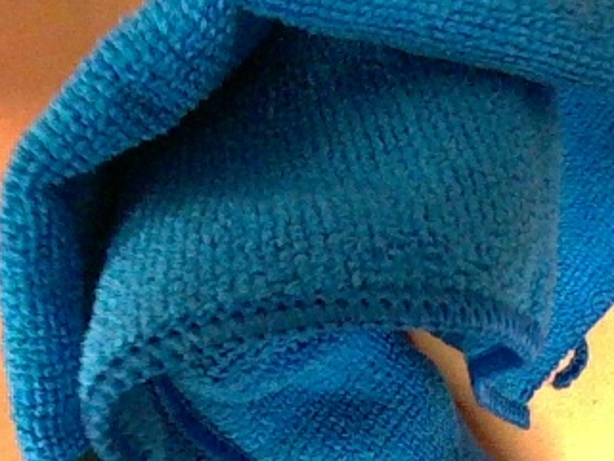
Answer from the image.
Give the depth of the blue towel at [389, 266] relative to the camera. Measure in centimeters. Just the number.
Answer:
8
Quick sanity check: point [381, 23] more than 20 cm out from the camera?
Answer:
no
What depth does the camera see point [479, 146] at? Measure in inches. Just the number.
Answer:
4
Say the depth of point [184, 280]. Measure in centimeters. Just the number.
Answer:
9
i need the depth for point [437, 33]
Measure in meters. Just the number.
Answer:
0.10
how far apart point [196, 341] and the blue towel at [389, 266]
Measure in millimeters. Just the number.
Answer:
23
